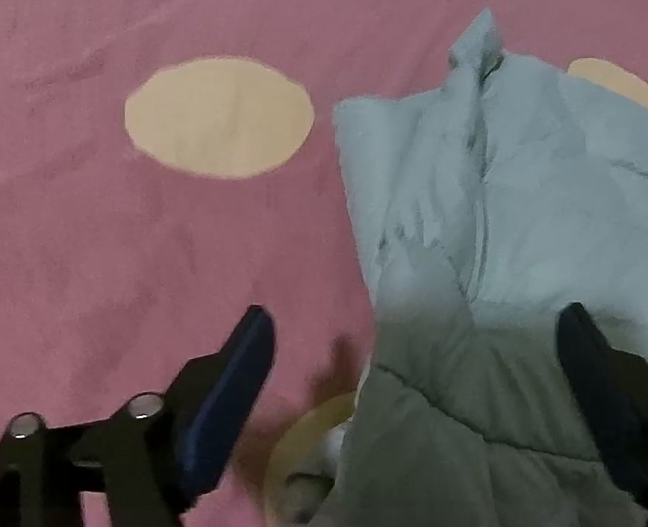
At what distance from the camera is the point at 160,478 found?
6.9cm

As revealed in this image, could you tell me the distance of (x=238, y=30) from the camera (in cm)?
27.1

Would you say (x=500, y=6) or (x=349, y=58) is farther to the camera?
(x=500, y=6)

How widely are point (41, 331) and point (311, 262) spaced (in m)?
0.123

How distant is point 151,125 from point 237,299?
10.9 centimetres

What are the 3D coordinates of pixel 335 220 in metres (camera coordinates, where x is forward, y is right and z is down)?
(0.208, 0.005, -0.019)

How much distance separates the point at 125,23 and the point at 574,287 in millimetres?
314

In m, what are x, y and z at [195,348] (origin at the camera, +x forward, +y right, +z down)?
(0.175, -0.051, 0.034)

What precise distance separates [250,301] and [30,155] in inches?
5.76

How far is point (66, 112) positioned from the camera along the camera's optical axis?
22.3cm

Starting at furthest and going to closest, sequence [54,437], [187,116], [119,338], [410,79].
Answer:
[410,79], [187,116], [119,338], [54,437]

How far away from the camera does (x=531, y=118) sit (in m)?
0.210

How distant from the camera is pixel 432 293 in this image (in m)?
0.164

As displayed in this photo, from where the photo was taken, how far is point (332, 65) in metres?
0.260

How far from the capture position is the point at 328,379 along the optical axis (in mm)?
174

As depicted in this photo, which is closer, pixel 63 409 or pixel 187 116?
pixel 63 409

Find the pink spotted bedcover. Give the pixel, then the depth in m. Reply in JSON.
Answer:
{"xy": [42, 235], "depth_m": 0.187}

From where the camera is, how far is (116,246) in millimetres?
190
